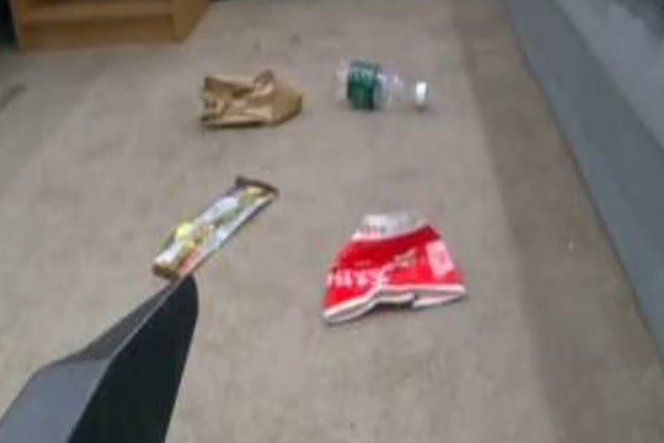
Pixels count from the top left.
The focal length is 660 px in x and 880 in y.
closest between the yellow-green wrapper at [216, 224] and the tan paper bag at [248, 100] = The yellow-green wrapper
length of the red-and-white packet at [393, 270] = 14.8 cm
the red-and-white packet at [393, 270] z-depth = 77.5 cm
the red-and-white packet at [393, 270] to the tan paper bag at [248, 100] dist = 50.0 cm
